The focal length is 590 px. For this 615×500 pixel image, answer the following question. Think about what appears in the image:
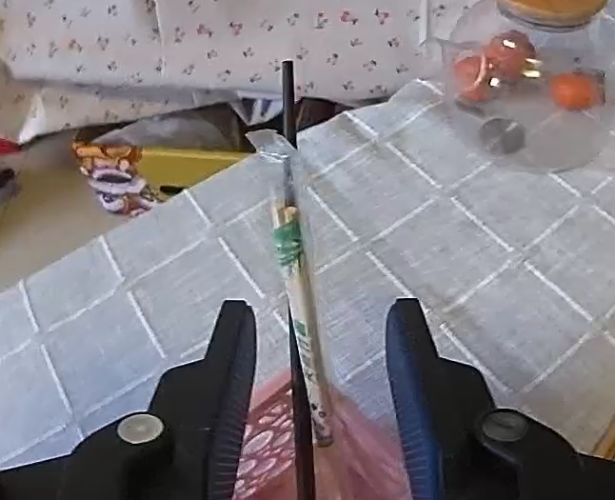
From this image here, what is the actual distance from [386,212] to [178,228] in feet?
0.480

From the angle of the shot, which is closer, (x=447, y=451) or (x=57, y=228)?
(x=447, y=451)

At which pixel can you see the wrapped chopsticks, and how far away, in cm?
(302,289), 20.7 cm

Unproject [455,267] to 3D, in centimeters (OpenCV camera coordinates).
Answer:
(9.4, 1.2, 36.7)

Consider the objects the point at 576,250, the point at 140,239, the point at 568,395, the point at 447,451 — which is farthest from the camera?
the point at 140,239

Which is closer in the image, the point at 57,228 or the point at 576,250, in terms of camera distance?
the point at 576,250

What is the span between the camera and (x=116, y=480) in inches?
2.84

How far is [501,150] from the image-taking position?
41.5cm

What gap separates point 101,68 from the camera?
619 mm

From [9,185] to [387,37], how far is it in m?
0.618

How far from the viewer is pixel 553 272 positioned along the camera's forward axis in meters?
0.353

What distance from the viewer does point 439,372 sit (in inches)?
3.84

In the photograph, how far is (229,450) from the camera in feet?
0.300

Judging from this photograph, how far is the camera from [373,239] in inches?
15.24

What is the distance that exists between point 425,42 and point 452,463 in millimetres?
582

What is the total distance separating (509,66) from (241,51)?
32.8 centimetres

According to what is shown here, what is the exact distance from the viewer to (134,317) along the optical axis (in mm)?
374

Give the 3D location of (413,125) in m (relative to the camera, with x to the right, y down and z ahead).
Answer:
(0.082, -0.095, 0.439)
